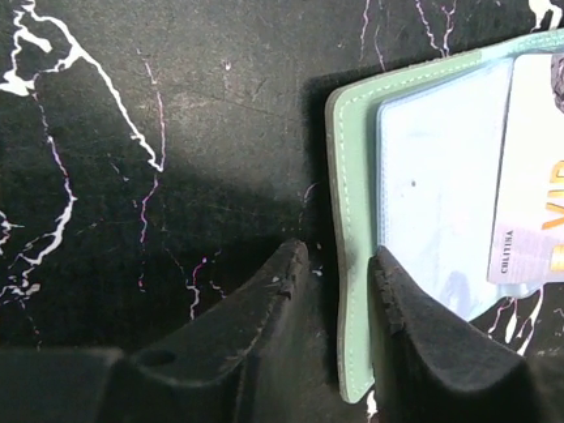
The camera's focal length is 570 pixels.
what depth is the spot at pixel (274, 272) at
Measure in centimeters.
11.8 centimeters
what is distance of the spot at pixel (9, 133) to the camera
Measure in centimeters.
10.6 centimeters
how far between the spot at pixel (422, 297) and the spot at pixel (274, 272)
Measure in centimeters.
3.1 centimeters
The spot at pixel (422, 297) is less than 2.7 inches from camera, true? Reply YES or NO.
NO
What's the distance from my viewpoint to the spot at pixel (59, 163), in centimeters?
11.3 centimeters
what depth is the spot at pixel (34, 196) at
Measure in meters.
0.113 meters
